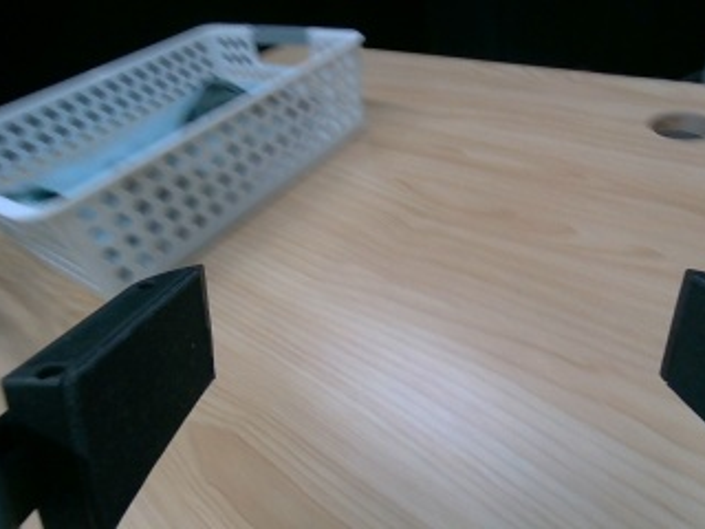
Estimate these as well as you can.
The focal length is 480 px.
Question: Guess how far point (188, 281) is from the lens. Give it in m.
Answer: Approximately 0.087 m

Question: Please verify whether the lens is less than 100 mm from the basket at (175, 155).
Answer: No

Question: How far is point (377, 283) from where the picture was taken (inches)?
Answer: Approximately 11.4 in

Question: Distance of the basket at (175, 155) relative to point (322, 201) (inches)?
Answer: Approximately 4.4 in

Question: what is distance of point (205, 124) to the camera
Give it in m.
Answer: Approximately 0.309 m

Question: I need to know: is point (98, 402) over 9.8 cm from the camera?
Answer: No

